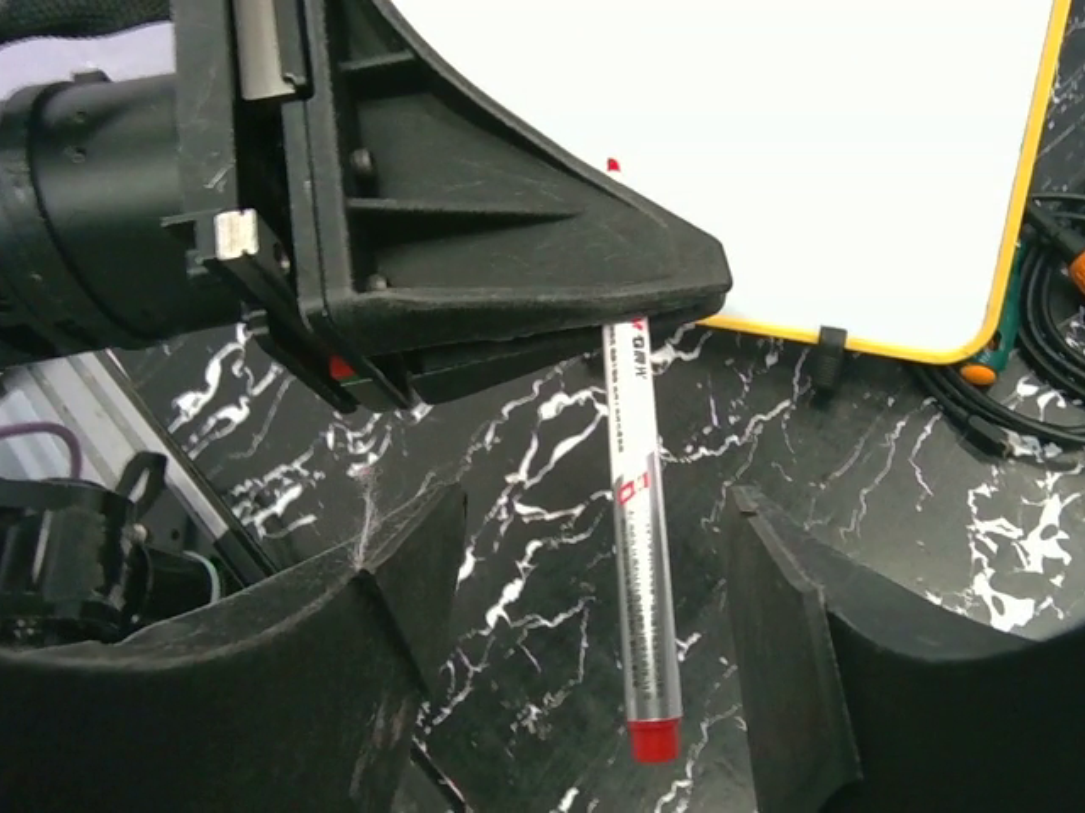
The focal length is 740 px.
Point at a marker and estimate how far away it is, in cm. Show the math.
Location: (645, 575)
Endpoints: (626, 323), (657, 762)
Size in the image = √((657 − 626)² + (762 − 323)²) = 440 px
Actual size ≈ 9.0 cm
Distance = focal length × actual size / size in the image = 740 × 9.0 / 440 = 15.1 cm
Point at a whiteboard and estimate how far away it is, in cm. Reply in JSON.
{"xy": [819, 122], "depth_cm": 33.2}
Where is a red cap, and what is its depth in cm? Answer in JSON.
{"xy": [655, 732], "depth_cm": 14.4}
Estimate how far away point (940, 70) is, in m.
0.30
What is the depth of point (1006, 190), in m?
0.31
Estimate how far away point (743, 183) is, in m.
0.36
